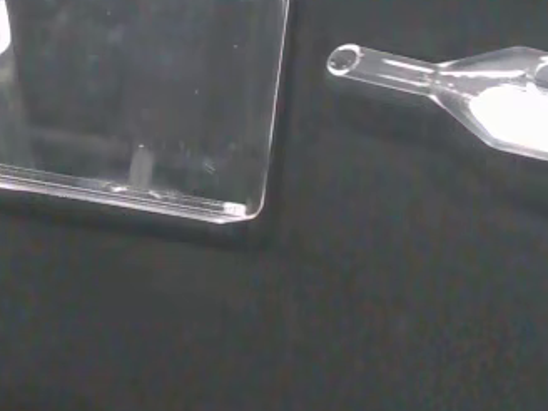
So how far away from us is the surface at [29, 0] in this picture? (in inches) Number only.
13.6
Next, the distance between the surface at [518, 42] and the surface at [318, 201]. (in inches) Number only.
3.8
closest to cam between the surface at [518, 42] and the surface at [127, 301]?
surface at [127, 301]
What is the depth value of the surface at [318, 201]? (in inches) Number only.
13.5
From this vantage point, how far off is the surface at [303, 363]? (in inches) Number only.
12.8
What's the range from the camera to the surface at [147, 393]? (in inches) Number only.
12.4
